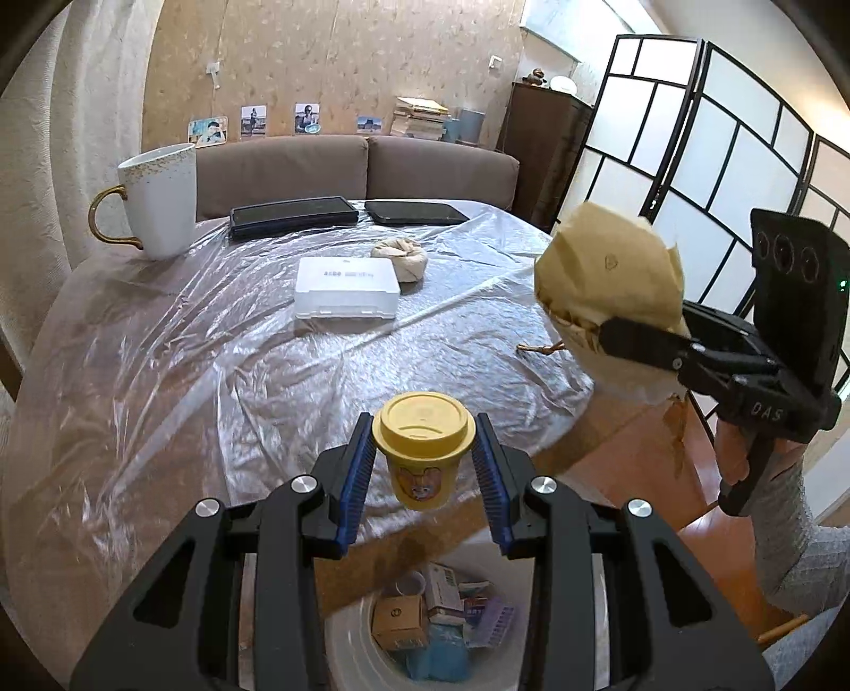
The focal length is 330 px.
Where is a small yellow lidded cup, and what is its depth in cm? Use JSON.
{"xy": [424, 448], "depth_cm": 10.3}
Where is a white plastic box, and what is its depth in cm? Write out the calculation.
Position in the image: (349, 288)
Opposite edges: (296, 287), (399, 287)
Size in the image = 399 - 296 = 103 px
Physical size ≈ 7.4 cm
Depth = focal length · physical size / size in the image = 330 · 7.4 / 103 = 23.7 cm
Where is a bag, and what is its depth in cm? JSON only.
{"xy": [605, 276], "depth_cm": 12.8}
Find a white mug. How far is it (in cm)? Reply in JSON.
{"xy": [159, 197], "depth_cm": 20.7}
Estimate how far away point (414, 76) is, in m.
1.259
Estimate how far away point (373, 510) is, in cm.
13.8
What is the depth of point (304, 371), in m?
0.189
